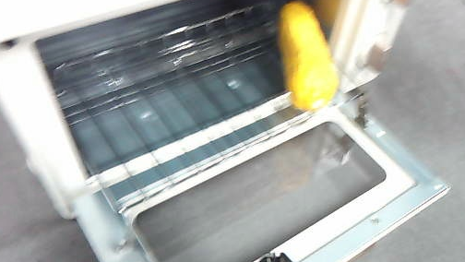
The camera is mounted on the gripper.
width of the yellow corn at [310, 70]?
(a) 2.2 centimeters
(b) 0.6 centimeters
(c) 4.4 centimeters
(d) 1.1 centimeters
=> (c) 4.4 centimeters
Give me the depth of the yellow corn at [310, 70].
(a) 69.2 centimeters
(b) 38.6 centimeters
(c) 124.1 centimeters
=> (b) 38.6 centimeters
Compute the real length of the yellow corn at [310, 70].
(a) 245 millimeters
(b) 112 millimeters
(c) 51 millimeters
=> (b) 112 millimeters
